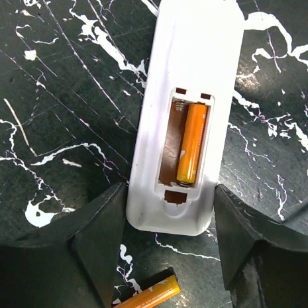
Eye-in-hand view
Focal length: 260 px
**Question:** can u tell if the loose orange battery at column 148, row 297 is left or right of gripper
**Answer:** left

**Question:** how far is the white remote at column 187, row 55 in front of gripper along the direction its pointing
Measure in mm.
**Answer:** 46

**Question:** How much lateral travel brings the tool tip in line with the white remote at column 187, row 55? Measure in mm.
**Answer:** right: 10

